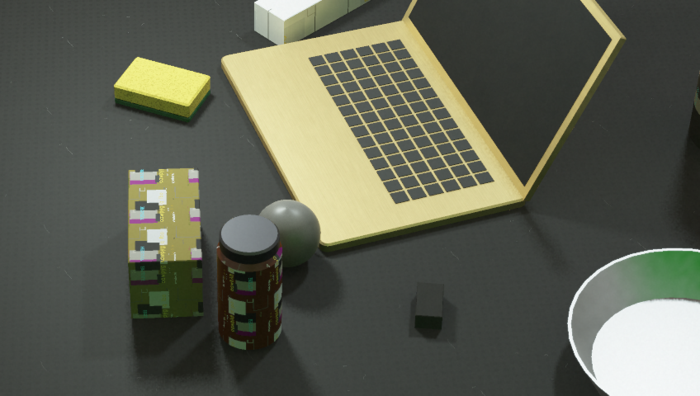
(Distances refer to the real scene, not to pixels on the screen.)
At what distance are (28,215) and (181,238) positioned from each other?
21.2 cm

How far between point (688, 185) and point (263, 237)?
0.515 meters

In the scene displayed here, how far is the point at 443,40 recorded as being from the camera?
211.0 cm

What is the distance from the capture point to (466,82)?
206.3cm

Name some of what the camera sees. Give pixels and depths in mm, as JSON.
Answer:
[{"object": "ball", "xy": [295, 230], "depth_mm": 1838}, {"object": "box", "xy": [164, 243], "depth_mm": 1792}]

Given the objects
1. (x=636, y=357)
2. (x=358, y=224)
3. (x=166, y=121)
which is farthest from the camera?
(x=166, y=121)

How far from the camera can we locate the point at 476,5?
206.5 cm

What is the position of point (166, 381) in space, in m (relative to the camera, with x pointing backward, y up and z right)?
(-1.759, -0.171, -0.171)

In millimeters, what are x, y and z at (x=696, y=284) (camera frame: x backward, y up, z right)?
(-1856, -85, 339)

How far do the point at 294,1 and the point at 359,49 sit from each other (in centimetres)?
9.5

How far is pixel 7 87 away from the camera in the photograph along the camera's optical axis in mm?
2088

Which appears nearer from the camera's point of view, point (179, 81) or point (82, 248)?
point (82, 248)

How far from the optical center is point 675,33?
220.4 cm

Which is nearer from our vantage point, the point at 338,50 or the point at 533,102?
the point at 533,102

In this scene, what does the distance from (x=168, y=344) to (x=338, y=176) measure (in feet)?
0.941

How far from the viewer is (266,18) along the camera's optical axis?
2.153 m

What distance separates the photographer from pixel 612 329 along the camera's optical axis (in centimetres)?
182.3

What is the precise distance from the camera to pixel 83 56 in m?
2.135
